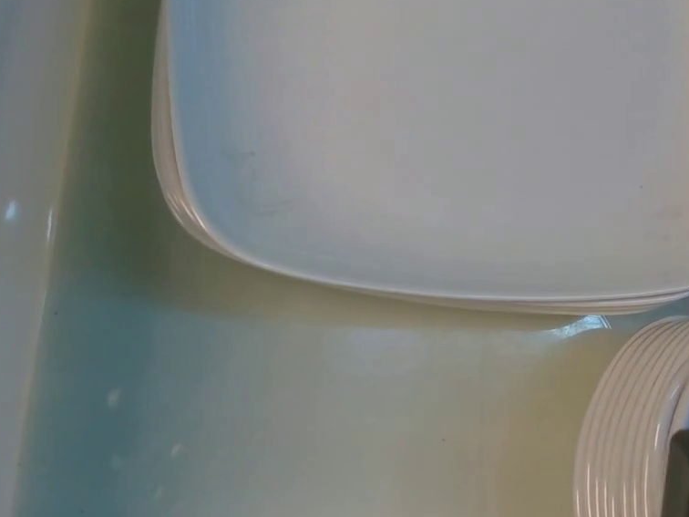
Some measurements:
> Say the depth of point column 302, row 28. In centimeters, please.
About 32.6 centimeters.
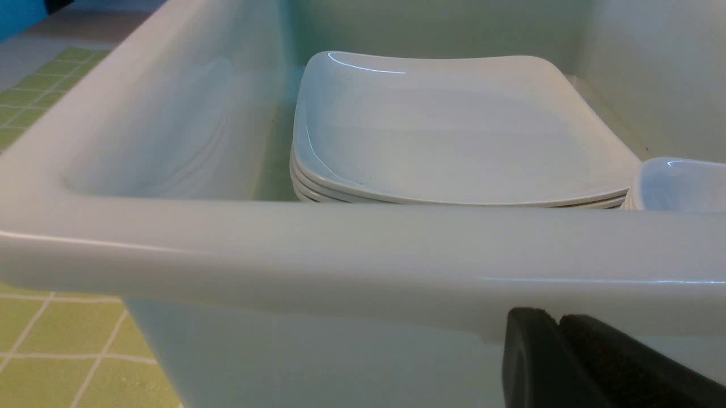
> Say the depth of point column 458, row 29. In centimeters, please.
About 56.7 centimeters.
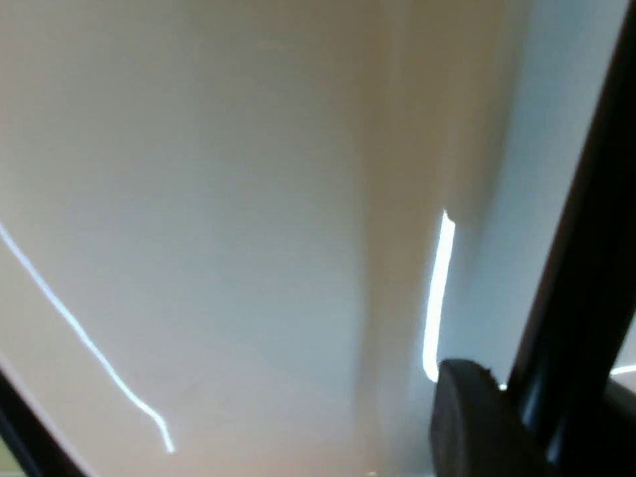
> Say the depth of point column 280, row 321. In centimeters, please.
About 17.1 centimeters.
